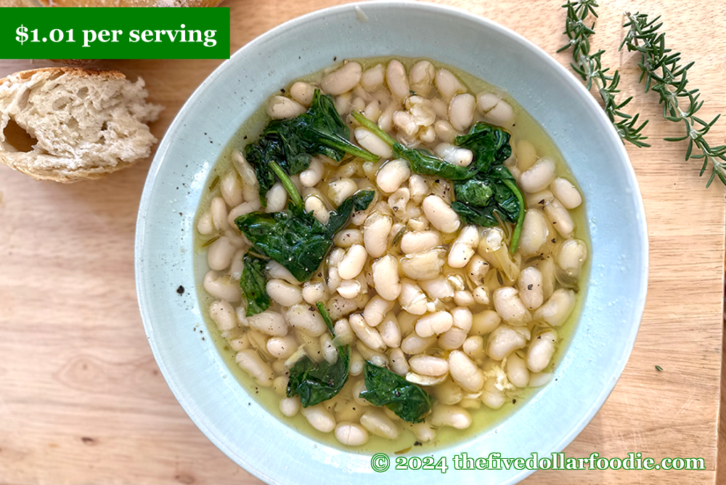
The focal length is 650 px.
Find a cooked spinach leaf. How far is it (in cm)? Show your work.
Pixel: (473, 179)
Endpoints: (354, 113), (523, 209)
Apparent span = √((523 - 354)² + (209 - 113)²) = 194 px
Real span ≈ 7.6 cm
Distance = focal length · real span / apparent span = 650 · 7.6 / 194 = 25.5 cm
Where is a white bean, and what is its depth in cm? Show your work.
Pixel: (450, 417)
Endpoints: (430, 414), (470, 419)
Apparent span = √((470 - 430)² + (419 - 414)²) = 40 px
Real span ≈ 1.6 cm
Distance = focal length · real span / apparent span = 650 · 1.6 / 40 = 26.0 cm
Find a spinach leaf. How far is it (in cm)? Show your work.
Pixel: (298, 234)
Endpoints: (253, 246), (372, 199)
Apparent span = √((372 - 253)² + (246 - 199)²) = 128 px
Real span ≈ 5.1 cm
Distance = focal length · real span / apparent span = 650 · 5.1 / 128 = 25.9 cm
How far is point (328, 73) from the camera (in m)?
0.256
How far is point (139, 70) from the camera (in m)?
0.278
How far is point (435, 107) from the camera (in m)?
0.258
